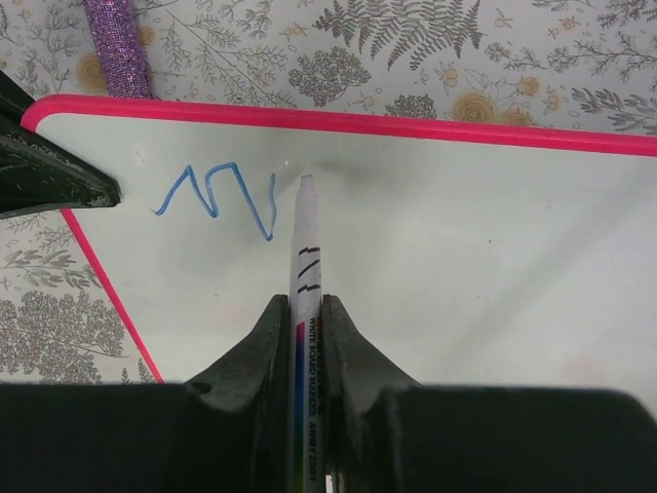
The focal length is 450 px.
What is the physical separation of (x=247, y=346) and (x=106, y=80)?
1.241ft

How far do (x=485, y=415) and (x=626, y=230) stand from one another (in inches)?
7.82

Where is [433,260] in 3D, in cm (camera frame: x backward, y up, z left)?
(-21.6, -0.7, -5.0)

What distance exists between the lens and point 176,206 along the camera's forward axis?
0.199 meters

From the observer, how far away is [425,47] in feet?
1.382

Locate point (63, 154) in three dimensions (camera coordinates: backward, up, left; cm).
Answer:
(-17.7, 3.8, 10.9)

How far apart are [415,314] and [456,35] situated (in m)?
0.301

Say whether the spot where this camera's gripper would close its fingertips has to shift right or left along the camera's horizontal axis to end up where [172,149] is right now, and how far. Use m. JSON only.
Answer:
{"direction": "left", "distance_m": 0.055}

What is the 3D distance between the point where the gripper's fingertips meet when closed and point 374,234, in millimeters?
68

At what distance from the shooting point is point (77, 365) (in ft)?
1.330

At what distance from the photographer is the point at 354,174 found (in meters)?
0.179

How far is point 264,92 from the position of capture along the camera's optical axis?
41.7 centimetres

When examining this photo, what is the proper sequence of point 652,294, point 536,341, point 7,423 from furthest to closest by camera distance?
point 536,341 → point 652,294 → point 7,423

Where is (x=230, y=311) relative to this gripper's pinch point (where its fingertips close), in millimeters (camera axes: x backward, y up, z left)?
(-104, -18, 49)

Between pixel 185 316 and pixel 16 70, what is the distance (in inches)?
13.32

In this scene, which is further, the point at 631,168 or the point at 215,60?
the point at 215,60

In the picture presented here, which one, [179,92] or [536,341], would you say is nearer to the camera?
[536,341]

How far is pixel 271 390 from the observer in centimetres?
7.9

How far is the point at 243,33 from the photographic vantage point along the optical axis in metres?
0.418

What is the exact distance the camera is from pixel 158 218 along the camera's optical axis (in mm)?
204

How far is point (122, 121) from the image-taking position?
0.553 ft

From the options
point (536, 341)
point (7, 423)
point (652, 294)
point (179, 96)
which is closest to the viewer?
point (7, 423)

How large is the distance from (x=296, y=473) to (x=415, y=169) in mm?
121

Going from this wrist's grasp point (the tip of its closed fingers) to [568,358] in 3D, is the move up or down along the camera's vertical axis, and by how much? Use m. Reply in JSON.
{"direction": "down", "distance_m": 0.049}

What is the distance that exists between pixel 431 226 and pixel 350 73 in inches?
10.62

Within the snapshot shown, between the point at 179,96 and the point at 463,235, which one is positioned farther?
the point at 179,96

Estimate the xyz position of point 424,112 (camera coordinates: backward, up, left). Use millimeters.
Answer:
(-420, 125, -89)
